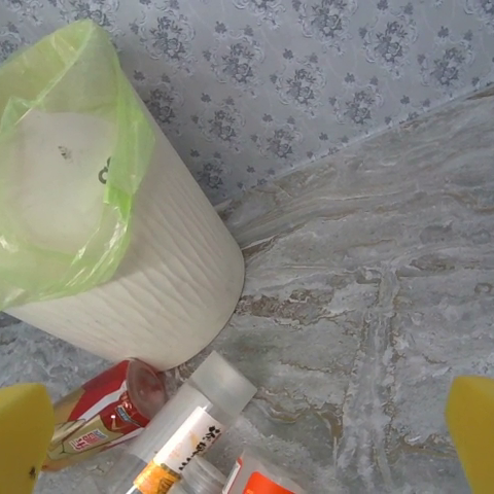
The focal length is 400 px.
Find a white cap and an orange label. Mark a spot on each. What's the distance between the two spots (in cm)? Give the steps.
White cap: at (217, 380), depth ≈ 36.7 cm
Orange label: at (155, 479), depth ≈ 33.8 cm
Offset in the image plane ≈ 9.1 cm
Depth offset = 36.7 − 33.8 = 2.9 cm
Distance = √(offset in the image plane² + depth offset²) = √(9.1² + 2.9²) = 9.6 cm
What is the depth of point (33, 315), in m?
0.322
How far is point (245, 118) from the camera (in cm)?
54.4
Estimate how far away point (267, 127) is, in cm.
55.3
